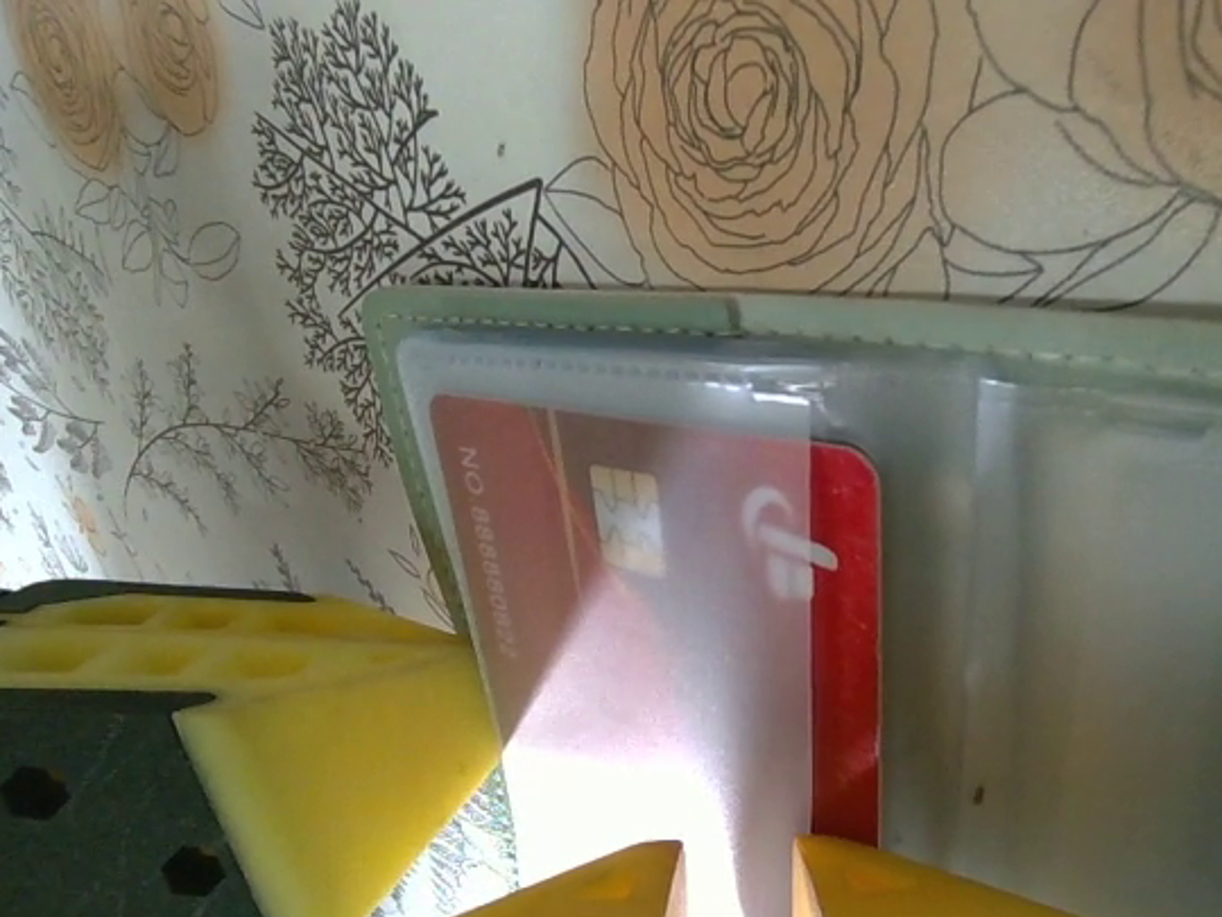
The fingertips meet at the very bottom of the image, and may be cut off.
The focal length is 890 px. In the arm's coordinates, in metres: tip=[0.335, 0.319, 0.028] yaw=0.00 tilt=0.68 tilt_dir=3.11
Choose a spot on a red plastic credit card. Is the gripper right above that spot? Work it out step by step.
Red plastic credit card: at (840, 637)
Spot straight below the gripper: (774, 848)
Offset right in the image ≈ 0.007 m
Offset up in the image ≈ 0.030 m
Image right, in the arm's axes = (cos(yaw), sin(yaw)) = (cos(0.00), sin(0.00)) = (1.000, 0.000)
Image up, in the arm's axes = (-sin(yaw), cos(yaw)) = (0.000, 1.000)
Move = offset right × image right + offset up × image up = 0.007 × (1.000, 0.000) + 0.030 × (0.000, 1.000) = (0.007, 0.030) m
Goal = tip + move = (0.335, 0.319) + (0.007, 0.030) = (0.342, 0.349) m
Length of the move = √(0.007² + 0.030²) = 0.031 m
Lined up (within 0.02 m)? 0.031 ≥ 0.02, so no
